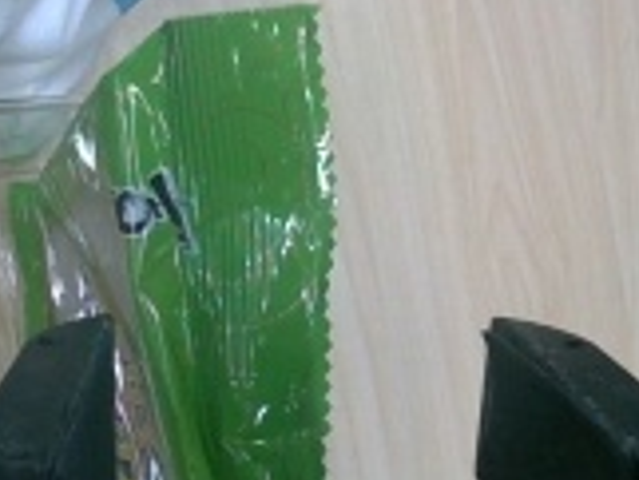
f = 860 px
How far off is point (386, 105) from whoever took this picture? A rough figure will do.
30 cm.
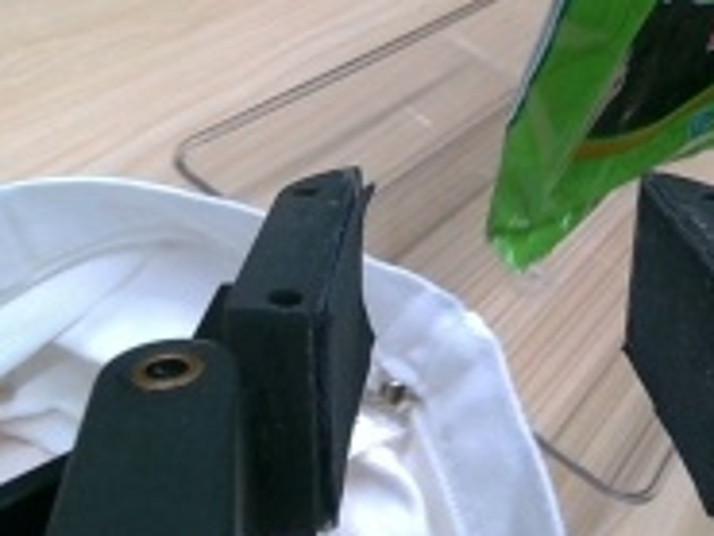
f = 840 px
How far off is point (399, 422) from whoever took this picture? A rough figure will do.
19 cm.
